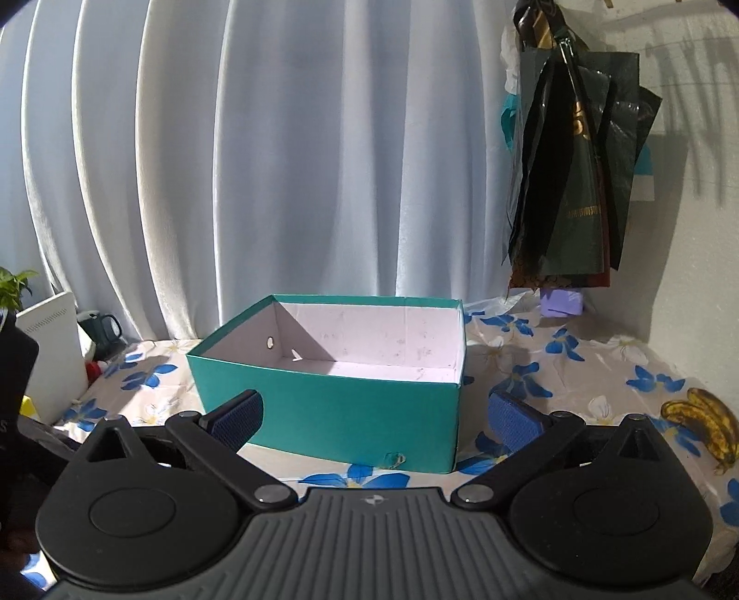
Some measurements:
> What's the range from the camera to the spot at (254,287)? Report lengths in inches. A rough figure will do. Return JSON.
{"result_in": 24}
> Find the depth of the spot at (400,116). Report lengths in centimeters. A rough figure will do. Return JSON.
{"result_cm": 55}
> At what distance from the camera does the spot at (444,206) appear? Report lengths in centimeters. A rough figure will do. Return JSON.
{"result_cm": 61}
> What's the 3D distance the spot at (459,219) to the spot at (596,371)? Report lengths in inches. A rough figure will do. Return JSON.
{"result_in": 15}
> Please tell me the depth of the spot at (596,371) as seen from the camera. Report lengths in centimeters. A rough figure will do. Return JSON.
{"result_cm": 44}
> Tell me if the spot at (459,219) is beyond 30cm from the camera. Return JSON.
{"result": true}
